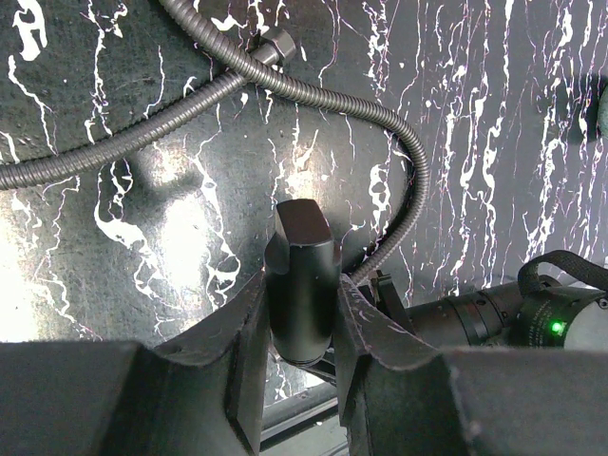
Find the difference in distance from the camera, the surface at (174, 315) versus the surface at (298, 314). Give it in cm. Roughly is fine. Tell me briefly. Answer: About 14 centimetres.
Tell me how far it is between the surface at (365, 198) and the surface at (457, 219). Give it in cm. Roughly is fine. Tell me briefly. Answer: 14 centimetres
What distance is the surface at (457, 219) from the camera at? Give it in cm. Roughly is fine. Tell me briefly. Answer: Estimated at 41 centimetres.
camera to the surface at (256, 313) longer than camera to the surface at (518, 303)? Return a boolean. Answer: False
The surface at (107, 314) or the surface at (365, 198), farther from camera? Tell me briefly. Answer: The surface at (365, 198), I'd say.
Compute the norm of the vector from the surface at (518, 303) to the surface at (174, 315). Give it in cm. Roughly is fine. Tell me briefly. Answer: Somewhere around 23 centimetres.
